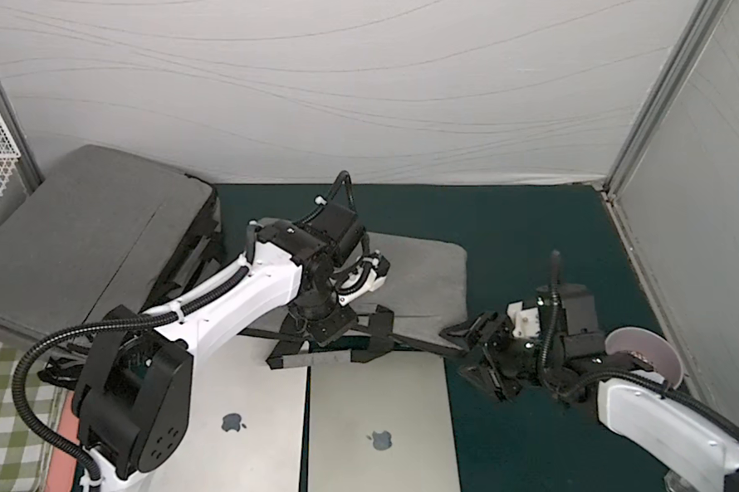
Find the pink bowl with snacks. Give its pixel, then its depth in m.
(638, 338), 0.959 m
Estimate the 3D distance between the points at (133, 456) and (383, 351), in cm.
47.7
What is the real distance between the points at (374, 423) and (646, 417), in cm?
41.2
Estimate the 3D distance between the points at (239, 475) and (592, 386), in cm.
48.6
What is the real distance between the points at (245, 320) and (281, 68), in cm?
57.7
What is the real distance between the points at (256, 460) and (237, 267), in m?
0.380
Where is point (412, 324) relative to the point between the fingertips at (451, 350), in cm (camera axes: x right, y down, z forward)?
-5.6, -3.7, 0.8
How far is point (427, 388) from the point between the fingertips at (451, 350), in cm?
9.1
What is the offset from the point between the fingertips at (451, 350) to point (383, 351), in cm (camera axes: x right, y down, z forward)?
-9.7, 0.6, 2.6
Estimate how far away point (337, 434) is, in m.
0.899
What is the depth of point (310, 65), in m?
1.054
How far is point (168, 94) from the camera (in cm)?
109.3
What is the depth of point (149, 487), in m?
0.556
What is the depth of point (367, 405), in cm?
92.7
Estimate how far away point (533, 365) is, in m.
0.755
